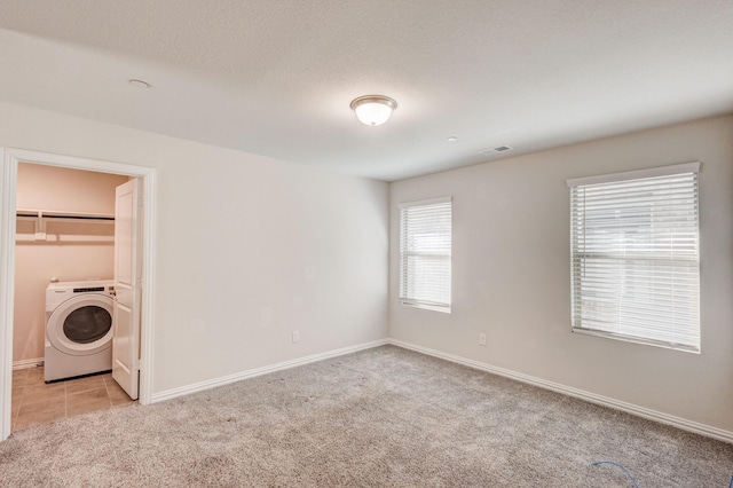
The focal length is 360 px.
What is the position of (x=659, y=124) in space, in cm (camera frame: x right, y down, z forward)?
(233, -95, 286)

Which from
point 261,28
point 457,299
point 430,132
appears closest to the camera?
point 261,28

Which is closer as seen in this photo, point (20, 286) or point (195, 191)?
point (195, 191)

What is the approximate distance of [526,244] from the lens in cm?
375

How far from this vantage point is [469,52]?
186 cm

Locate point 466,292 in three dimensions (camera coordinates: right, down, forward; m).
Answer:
(1.20, 0.58, 4.29)

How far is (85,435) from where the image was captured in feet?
8.48

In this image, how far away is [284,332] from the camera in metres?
4.11

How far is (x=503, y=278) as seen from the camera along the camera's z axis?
12.9 ft

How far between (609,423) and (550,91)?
2.58m

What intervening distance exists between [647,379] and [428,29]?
320 centimetres

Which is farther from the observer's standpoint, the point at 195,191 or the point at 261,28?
the point at 195,191

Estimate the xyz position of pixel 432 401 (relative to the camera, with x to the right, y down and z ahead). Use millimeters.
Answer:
(592, 1417, 3229)

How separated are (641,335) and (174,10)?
12.7 ft

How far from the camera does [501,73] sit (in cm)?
209

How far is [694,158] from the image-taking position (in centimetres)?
277

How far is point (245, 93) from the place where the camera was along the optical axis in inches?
93.7

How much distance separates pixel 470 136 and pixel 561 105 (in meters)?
0.82

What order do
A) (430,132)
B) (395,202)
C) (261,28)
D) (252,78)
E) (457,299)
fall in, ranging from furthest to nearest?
(395,202)
(457,299)
(430,132)
(252,78)
(261,28)

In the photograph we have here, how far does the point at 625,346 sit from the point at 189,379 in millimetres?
3919

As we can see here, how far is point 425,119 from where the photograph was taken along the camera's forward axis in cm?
281

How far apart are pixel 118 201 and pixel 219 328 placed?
1.64 metres

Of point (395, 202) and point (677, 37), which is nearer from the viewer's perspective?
point (677, 37)
